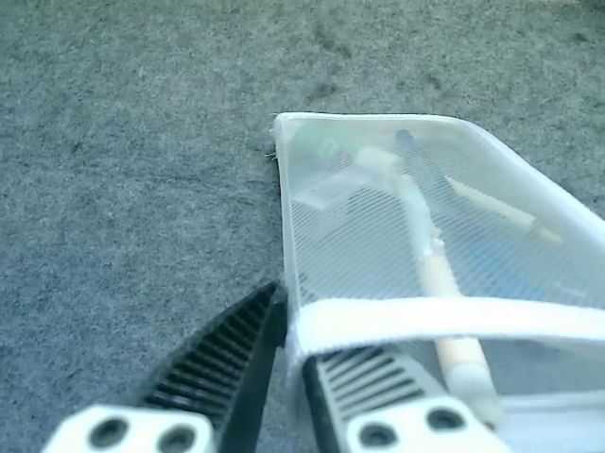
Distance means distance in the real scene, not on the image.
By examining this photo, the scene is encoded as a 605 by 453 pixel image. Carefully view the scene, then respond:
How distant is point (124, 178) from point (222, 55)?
0.362ft

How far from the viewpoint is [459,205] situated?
9.02 inches

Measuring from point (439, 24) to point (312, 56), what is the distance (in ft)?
0.295

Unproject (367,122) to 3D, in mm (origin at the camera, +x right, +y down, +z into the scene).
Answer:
(43, -67, 278)

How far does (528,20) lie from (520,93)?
0.058 metres

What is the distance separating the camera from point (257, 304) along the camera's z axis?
119 mm

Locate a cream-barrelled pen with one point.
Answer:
(440,284)

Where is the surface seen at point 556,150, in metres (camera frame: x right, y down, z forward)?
(0.159, -0.046, 0.267)

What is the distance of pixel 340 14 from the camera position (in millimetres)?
305

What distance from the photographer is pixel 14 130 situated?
0.301 metres

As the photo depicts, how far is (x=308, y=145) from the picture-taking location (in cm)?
27.2

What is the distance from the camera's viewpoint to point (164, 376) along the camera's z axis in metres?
0.088

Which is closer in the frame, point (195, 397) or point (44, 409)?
point (195, 397)

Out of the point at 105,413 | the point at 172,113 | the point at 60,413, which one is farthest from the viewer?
the point at 172,113

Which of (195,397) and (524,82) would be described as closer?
(195,397)

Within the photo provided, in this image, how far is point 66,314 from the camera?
0.266 metres

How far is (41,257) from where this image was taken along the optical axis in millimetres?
277

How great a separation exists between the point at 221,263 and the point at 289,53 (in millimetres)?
154
